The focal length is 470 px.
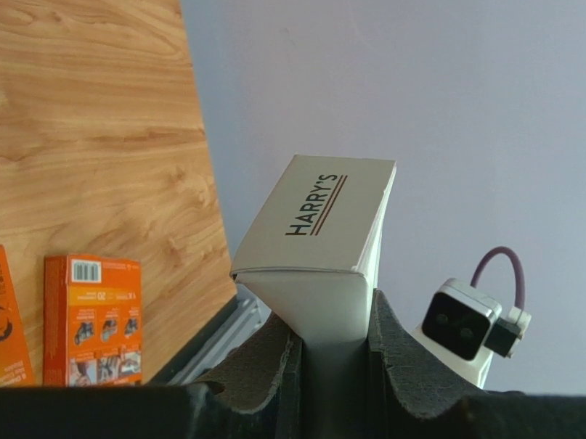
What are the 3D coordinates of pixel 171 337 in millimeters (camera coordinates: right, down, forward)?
(-142, 141, 572)

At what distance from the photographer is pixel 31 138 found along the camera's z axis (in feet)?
1.346

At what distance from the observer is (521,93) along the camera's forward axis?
2.127 ft

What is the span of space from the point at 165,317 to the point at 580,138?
61.2cm

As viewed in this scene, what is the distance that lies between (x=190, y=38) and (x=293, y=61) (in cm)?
16.2

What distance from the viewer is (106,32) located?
524 millimetres

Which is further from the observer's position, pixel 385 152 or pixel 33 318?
pixel 385 152

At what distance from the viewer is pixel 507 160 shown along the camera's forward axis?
2.213 feet

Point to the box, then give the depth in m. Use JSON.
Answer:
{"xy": [321, 232], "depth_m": 0.106}

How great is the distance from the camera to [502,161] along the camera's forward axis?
67.6 centimetres

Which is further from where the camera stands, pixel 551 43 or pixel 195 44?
pixel 195 44

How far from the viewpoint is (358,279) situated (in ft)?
0.309

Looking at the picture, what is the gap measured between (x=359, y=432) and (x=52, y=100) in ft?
1.400

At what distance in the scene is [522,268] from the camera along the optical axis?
2.309ft

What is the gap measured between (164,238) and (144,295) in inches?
3.19

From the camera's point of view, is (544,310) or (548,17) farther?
(544,310)

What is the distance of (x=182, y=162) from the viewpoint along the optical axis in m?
0.650

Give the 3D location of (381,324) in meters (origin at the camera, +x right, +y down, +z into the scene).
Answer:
(0.021, 0.025, 0.111)
